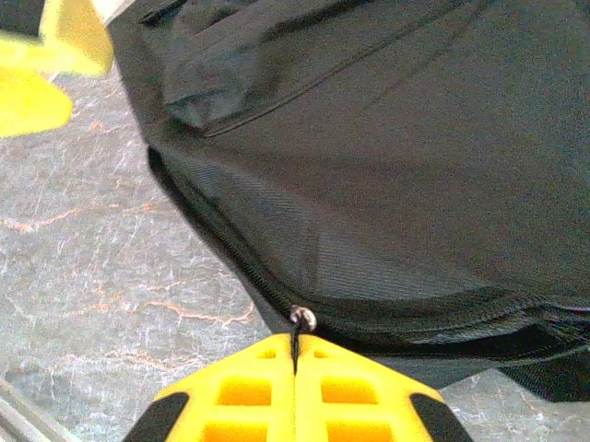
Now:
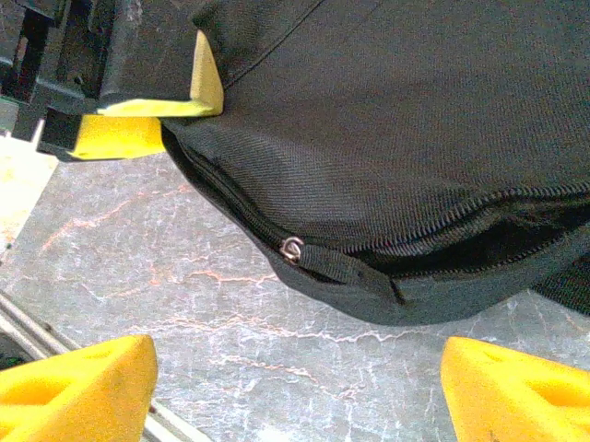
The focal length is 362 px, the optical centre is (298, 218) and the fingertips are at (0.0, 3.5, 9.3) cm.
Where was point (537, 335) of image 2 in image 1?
[496, 411]
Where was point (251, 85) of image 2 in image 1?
[261, 129]
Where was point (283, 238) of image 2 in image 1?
[292, 303]
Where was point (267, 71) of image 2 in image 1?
[281, 119]
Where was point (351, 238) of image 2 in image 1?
[372, 320]
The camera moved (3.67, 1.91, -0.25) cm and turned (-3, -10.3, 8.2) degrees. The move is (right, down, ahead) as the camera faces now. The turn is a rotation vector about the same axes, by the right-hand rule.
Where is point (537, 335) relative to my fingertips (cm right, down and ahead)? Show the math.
Match in image 1: (496, 411)
Lens distortion: small
With the camera's turn undone = (496, 411) rotated by (3, 10.3, -8.2) degrees = (612, 373)
Disparity in x = 612 − 537 = 75 px
Pixels from centre = 612 − 298 = 314 px
Depth = (focal length × move right − pixels from centre × move ahead) ÷ disparity = (362 × 3.67 − 314 × (-0.25)) ÷ 75 = (1328.54 − (-78.5)) ÷ 75 = 1407.04 ÷ 75 = 18.8 cm
Right of the camera ≈ 12.6 cm
Down from the camera ≈ 6.2 cm
From the fingertips = (right, down, depth) − fingertips = (12.6, 6.2, 18.8) − (0.0, 3.5, 9.3) = (12.6, 2.7, 9.5) cm
Between the fingers? no
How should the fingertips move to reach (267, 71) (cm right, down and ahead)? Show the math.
Match in image 1: (281, 119)
Lens distortion: small
With the camera's turn undone = (281, 119) rotated by (3, 10.3, -8.2) degrees = (331, 97)
Disparity in x = 331 − 267 = 64 px
Pixels from centre = 331 − 298 = 33 px
Depth = (focal length × move right − pixels from centre × move ahead) ÷ disparity = (362 × 3.67 − 33 × (-0.25)) ÷ 64 = (1328.54 − (-8.25)) ÷ 64 = 1336.79 ÷ 64 = 20.9 cm
Right of the camera = (x − centre x) × depth ÷ focal length = (267 − 298) × 20.9 ÷ 362 = -1.8 cm
Down from the camera = (y − centre y) × depth ÷ focal length = (71 − 218) × 20.9 ÷ 362 = -8.5 cm
From the fingertips = (right, down, depth) − fingertips = (-1.8, -8.5, 20.9) − (0.0, 3.5, 9.3) = (-1.8, -12.0, 11.6) cm
Between the fingers? no
